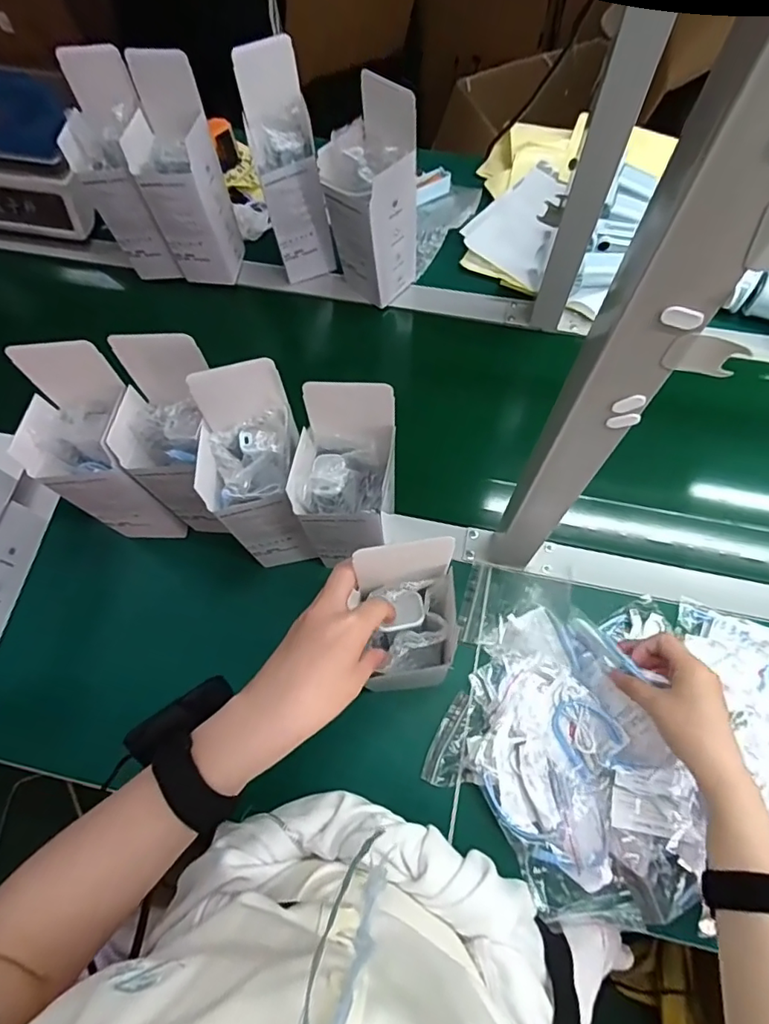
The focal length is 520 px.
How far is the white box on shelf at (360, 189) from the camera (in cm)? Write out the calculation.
Edges: (369, 70), (369, 302)
Actual size ≈ 27.8 cm
Size in the image = 302 - 70 = 232 px
Depth = focal length · actual size / size in the image = 520 · 27.8 / 232 = 62.3 cm
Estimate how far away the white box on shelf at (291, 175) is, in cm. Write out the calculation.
Edges: (258, 40), (313, 278)
Actual size ≈ 30.3 cm
Size in the image = √((313 - 258)² + (278 - 40)²) = 244 px
Depth = focal length · actual size / size in the image = 520 · 30.3 / 244 = 64.6 cm
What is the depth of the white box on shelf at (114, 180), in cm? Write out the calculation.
Edges: (87, 45), (144, 280)
Actual size ≈ 30.6 cm
Size in the image = √((144 - 87)² + (280 - 45)²) = 242 px
Depth = focal length · actual size / size in the image = 520 · 30.6 / 242 = 65.8 cm
